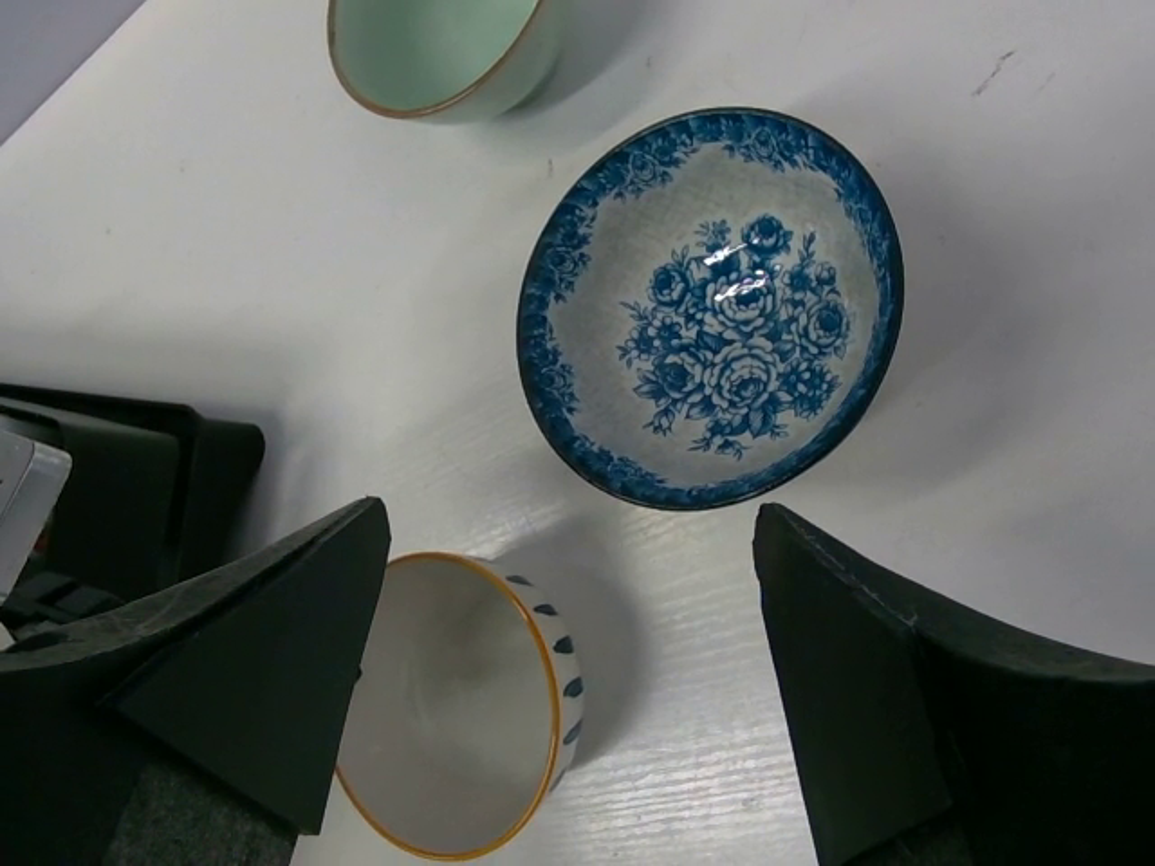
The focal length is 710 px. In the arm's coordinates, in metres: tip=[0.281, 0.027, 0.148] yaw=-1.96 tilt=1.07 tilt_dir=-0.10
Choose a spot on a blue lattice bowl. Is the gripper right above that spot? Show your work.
Blue lattice bowl: pixel (711, 307)
Spot straight below the gripper: (670, 517)
Error right in the image ≈ -0.001 m
Error up in the image ≈ 0.073 m
Image right, in the arm's axes = (cos(yaw), sin(yaw)) = (cos(-1.96), sin(-1.96)) = (-0.379, -0.925)
Image up, in the arm's axes = (-sin(yaw), cos(yaw)) = (0.925, -0.379)
Move = error right * image right + error up * image up = -0.001 * (-0.379, -0.925) + 0.073 * (0.925, -0.379) = (0.068, -0.027) m
Goal = tip + move = (0.281, 0.027) + (0.068, -0.027) = (0.349, 0.000) m
Length of the move = sqrt(0.068^2 + (-0.027)^2) = 0.073 m
Lined up (within 0.02 m)? 0.073 >= 0.02, so no
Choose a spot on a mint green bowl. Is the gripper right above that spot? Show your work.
Mint green bowl: pixel (455, 62)
Spot straight below the gripper: (670, 517)
Error right in the image ≈ -0.126 m
Error up in the image ≈ 0.212 m
Image right, in the arm's axes = (cos(yaw), sin(yaw)) = (cos(-1.96), sin(-1.96)) = (-0.379, -0.925)
Image up, in the arm's axes = (-sin(yaw), cos(yaw)) = (0.925, -0.379)
Move = error right * image right + error up * image up = -0.126 * (-0.379, -0.925) + 0.212 * (0.925, -0.379) = (0.244, 0.036) m
Goal = tip + move = (0.281, 0.027) + (0.244, 0.036) = (0.525, 0.063) m
Length of the move = sqrt(0.244^2 + 0.036^2) = 0.247 m
Lined up (within 0.02 m)? 0.247 >= 0.02, so no
